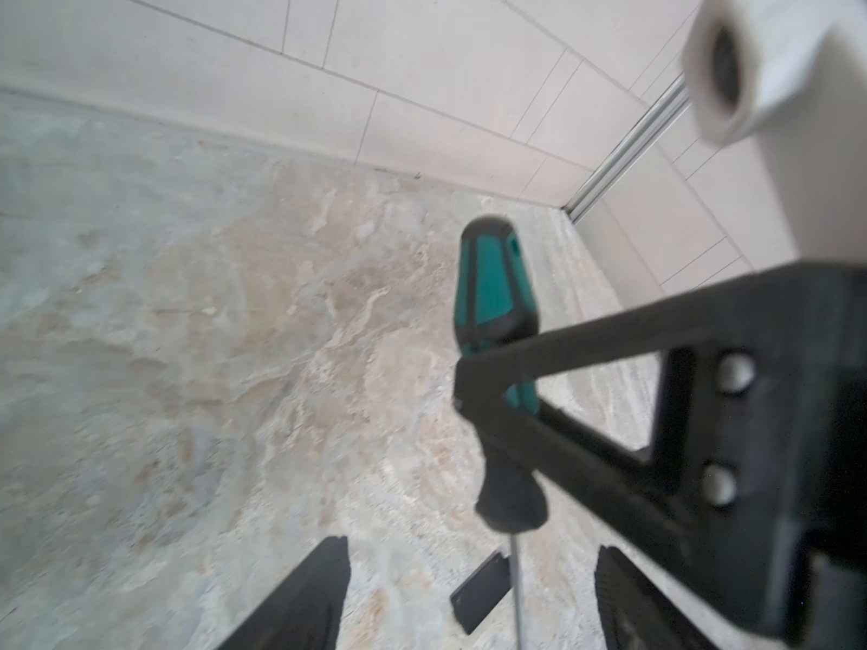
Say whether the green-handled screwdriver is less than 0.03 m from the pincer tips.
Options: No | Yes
No
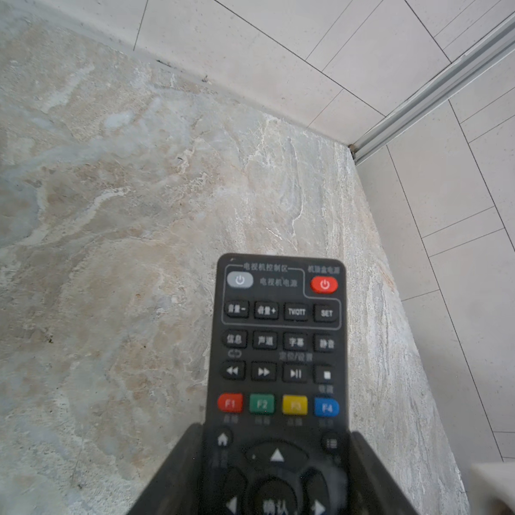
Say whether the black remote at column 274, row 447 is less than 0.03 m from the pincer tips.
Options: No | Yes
Yes
